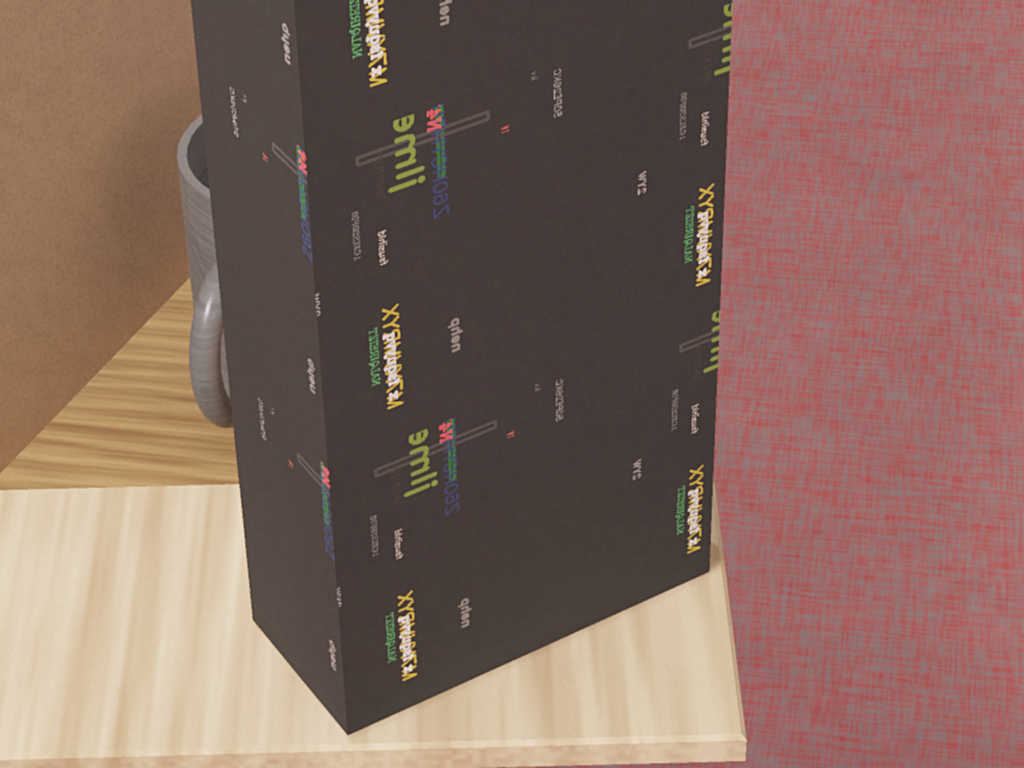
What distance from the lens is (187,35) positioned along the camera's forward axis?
932mm

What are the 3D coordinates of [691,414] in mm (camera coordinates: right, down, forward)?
(38, 6, 574)

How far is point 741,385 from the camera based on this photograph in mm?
2100

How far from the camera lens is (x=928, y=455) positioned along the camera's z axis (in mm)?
2031

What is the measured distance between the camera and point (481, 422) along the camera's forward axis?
54.0 cm

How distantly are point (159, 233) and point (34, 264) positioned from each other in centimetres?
7.8

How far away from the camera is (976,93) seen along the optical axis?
7.950 ft

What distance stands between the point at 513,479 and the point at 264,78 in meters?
0.111

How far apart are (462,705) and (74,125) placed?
0.364 m

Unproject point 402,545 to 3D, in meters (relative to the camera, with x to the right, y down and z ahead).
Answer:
(-0.022, 0.032, 0.546)

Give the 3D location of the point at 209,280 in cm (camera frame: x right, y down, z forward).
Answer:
(-9.3, -3.2, 84.4)

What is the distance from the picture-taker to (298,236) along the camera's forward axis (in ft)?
1.624

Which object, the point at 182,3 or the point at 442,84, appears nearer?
the point at 442,84

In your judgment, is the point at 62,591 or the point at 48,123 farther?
the point at 48,123

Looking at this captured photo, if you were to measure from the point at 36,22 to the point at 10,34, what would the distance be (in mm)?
14

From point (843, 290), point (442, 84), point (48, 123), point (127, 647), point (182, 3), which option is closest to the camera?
point (442, 84)

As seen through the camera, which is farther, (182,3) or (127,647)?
(182,3)

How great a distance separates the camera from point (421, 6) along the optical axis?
0.476 metres

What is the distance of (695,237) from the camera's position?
546 millimetres

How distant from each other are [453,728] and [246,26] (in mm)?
165

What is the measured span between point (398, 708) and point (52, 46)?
353 millimetres

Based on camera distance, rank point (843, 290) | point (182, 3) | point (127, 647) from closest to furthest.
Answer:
point (127, 647) < point (182, 3) < point (843, 290)

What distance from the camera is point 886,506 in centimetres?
198.6
